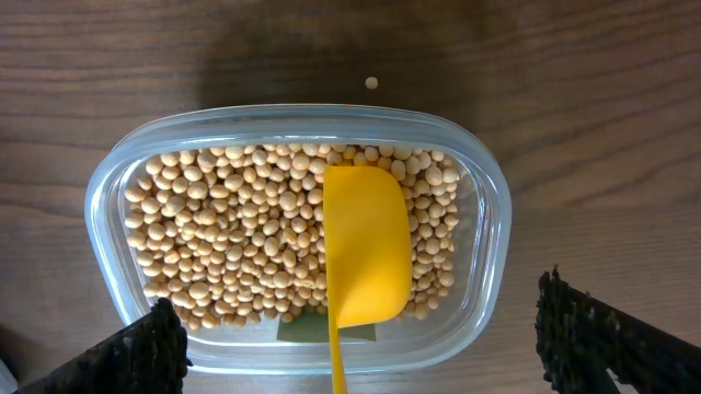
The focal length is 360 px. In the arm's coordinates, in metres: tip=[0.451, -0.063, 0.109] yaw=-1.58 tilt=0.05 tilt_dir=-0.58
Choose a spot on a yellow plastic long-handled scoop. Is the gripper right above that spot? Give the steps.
Yellow plastic long-handled scoop: pixel (366, 220)
Going straight down, the gripper lands at: (344, 251)
Offset right in the image ≈ 0.008 m
Offset up in the image ≈ 0.010 m
Image right, in the arm's axes = (cos(yaw), sin(yaw)) = (cos(-1.58), sin(-1.58)) = (-0.009, -1.000)
Image up, in the arm's axes = (-sin(yaw), cos(yaw)) = (1.000, -0.009)
Move = offset right × image right + offset up × image up = 0.008 × (-0.009, -1.000) + 0.010 × (1.000, -0.009) = (0.010, -0.008) m
Target = tip + move = (0.451, -0.063) + (0.010, -0.008) = (0.461, -0.071) m
Length of the move = √(0.010² + (-0.008)²) = 0.013 m
Lined up (within 0.02 m)? 0.013 < 0.02, so yes
